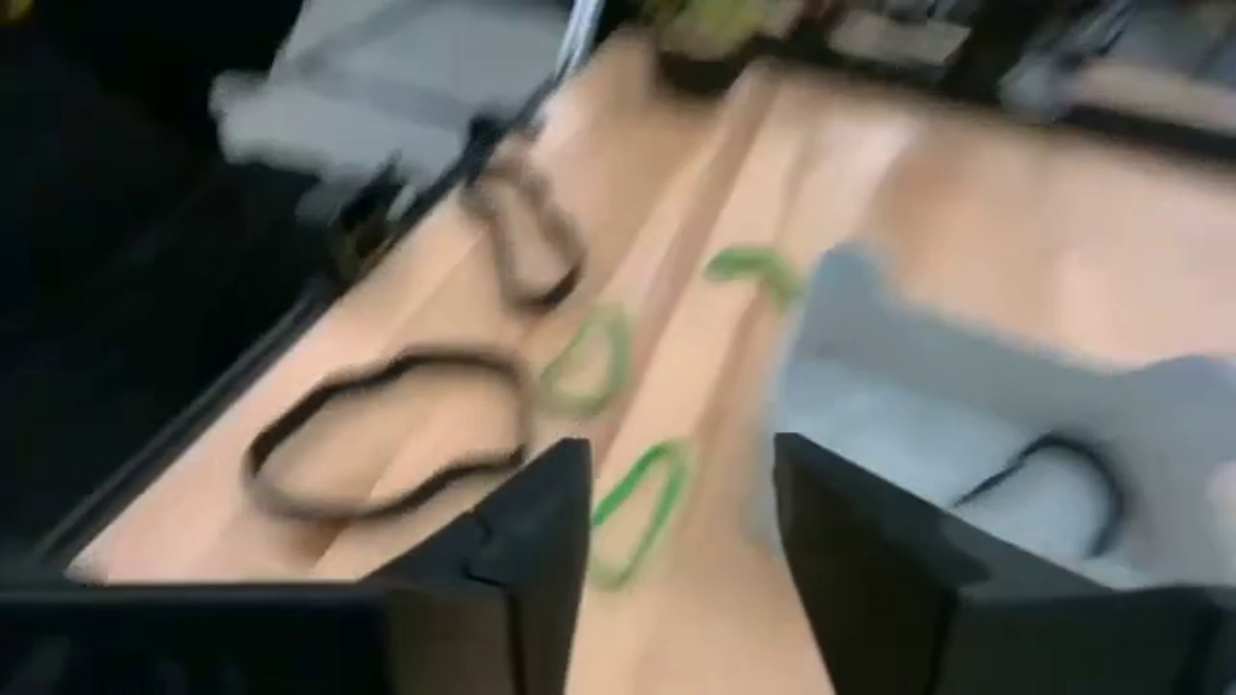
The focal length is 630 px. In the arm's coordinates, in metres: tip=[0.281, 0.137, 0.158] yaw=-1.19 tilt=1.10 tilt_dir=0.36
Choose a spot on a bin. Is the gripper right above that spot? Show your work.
Bin: pixel (927, 414)
Going straight down, the gripper lands: below the image
Gap right in the image ≈ 0.161 m
Gap up in the image ≈ 0.140 m
Image right, in the arm's axes = (cos(yaw), sin(yaw)) = (cos(-1.19), sin(-1.19)) = (0.372, -0.928)
Image up, in the arm's axes = (-sin(yaw), cos(yaw)) = (0.928, 0.372)
Move = gap right × image right + gap up × image up = 0.161 × (0.372, -0.928) + 0.140 × (0.928, 0.372) = (0.190, -0.097) m
Target = tip + move = (0.281, 0.137) + (0.190, -0.097) = (0.471, 0.040) m
Distance to move = √(0.190² + (-0.097)²) = 0.213 m
Lined up (within 0.02 m)? 0.213 ≥ 0.02, so no
